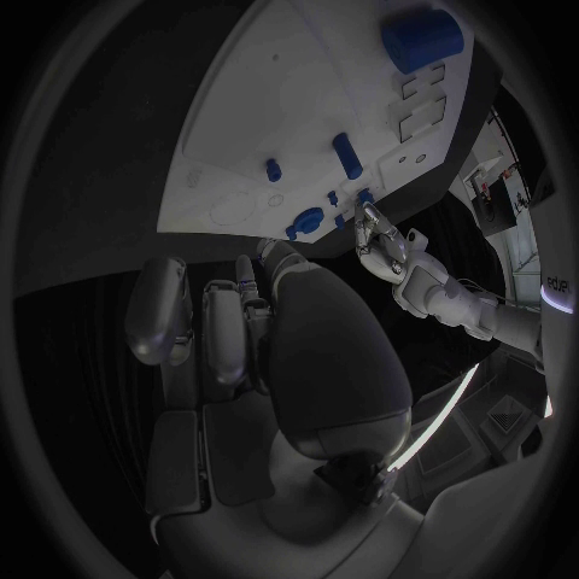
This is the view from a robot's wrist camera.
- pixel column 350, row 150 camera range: 0.13 m.
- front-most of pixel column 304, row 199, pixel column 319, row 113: Pixel column 319, row 113.
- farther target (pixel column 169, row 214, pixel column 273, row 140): Pixel column 169, row 214.
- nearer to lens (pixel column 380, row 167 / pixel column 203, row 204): Pixel column 203, row 204.
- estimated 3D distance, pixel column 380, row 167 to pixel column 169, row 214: 0.31 m.
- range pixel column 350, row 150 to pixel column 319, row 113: 0.04 m.
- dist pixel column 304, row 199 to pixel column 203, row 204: 0.16 m.
